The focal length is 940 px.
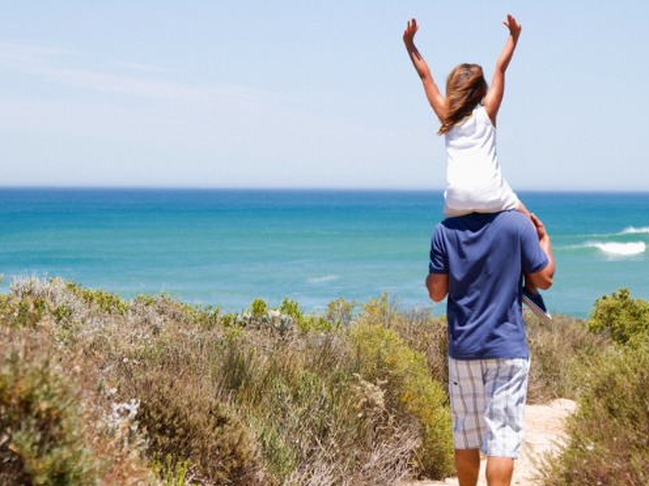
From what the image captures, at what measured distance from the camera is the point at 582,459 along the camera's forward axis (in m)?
4.49

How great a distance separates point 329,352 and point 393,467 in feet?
3.41

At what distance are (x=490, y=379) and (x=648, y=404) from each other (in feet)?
2.81

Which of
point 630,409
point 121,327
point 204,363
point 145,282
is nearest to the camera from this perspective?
point 630,409

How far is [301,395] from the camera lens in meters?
6.65

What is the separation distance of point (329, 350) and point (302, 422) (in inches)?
43.7

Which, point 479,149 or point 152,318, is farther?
point 152,318

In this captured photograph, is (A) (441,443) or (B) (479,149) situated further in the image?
(A) (441,443)

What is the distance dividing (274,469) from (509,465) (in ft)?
5.36

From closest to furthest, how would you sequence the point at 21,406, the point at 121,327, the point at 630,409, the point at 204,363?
the point at 21,406, the point at 630,409, the point at 204,363, the point at 121,327

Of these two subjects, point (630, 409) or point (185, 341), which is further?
point (185, 341)

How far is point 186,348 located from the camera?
6700 millimetres

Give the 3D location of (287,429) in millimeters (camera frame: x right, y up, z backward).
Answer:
(-251, -1265, -6371)

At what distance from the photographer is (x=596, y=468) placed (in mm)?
4290

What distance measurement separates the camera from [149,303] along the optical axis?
1037 centimetres

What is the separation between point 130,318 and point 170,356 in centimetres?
234

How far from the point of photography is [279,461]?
601 centimetres

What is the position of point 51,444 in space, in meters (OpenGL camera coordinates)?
(-0.92, -0.68, -3.21)

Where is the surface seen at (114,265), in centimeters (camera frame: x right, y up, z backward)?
(-1172, -129, -5325)

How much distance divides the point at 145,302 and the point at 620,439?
6.89 meters

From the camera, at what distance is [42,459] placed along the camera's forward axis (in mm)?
3127

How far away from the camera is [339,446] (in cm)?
667

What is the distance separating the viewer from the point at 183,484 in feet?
16.9
